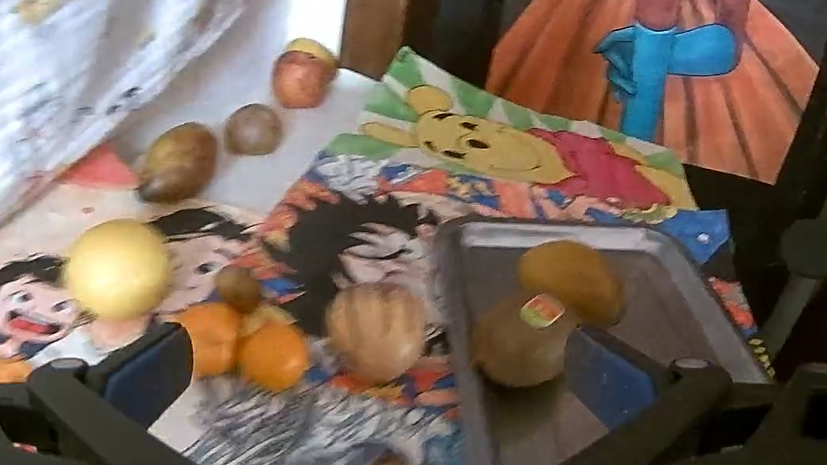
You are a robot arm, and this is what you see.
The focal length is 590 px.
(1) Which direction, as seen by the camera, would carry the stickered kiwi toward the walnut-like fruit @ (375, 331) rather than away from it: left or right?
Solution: Left.
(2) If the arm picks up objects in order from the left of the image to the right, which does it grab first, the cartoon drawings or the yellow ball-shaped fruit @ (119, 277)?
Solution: The yellow ball-shaped fruit.
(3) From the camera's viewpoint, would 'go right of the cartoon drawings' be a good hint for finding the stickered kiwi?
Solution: Yes.
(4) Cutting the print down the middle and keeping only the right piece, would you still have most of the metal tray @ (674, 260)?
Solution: Yes.
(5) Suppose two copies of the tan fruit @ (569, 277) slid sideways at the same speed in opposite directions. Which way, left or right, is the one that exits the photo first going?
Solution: Right.
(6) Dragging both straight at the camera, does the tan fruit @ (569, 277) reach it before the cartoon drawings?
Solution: Yes.
